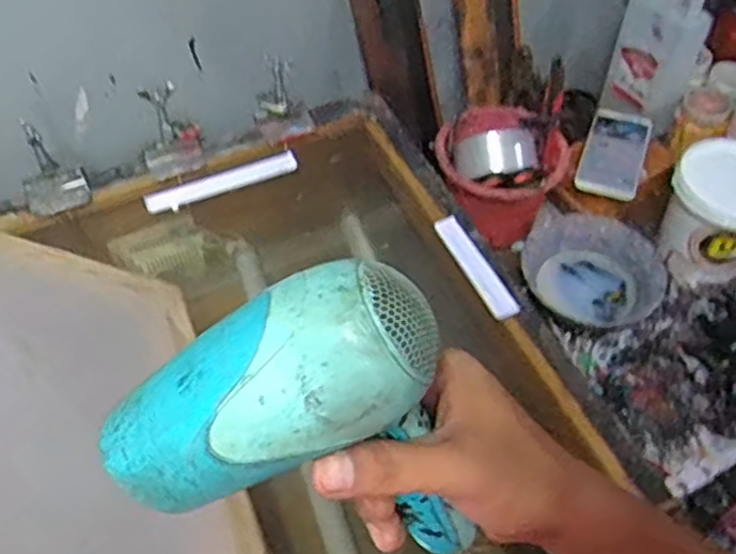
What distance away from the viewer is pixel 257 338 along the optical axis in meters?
0.267

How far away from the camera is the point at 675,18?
86.5 centimetres

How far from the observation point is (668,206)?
84.1 cm

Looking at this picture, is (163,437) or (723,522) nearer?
(163,437)

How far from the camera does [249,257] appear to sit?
0.782 meters

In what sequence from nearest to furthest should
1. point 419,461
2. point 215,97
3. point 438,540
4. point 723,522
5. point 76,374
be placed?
point 419,461 → point 438,540 → point 76,374 → point 215,97 → point 723,522

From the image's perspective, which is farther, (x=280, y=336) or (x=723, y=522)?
(x=723, y=522)

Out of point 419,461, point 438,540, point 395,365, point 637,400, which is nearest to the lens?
point 395,365

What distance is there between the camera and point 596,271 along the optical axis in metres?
0.844

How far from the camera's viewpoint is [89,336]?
51.9 centimetres

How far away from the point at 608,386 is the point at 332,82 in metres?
0.493

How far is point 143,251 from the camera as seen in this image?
0.812 metres

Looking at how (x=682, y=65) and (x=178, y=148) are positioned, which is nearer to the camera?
(x=178, y=148)

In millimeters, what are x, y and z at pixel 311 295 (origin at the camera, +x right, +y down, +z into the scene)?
(-21, 7, 267)

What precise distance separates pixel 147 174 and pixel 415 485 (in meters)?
0.557

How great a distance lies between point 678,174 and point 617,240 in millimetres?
99

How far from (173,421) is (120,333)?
0.943 ft

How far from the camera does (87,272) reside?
0.563 metres

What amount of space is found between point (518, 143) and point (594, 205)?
156 millimetres

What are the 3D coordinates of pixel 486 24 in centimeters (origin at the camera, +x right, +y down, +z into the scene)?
(15.4, -32.7, 92.0)

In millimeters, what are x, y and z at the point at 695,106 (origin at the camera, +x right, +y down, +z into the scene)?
(431, -224, 935)

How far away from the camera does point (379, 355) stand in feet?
0.851

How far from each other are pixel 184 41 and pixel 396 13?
0.259 m
